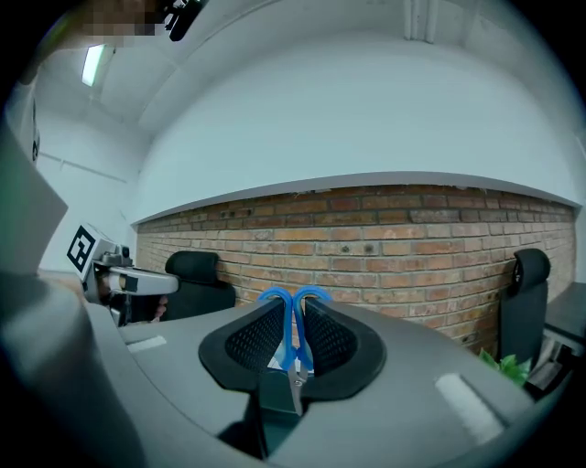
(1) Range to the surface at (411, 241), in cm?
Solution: 41.3cm
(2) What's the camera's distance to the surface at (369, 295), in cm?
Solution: 44.2cm
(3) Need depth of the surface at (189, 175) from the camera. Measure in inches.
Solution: 27.2in
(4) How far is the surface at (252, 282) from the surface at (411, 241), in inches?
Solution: 27.1in
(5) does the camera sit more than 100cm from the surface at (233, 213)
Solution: no
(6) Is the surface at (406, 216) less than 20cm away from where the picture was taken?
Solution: no
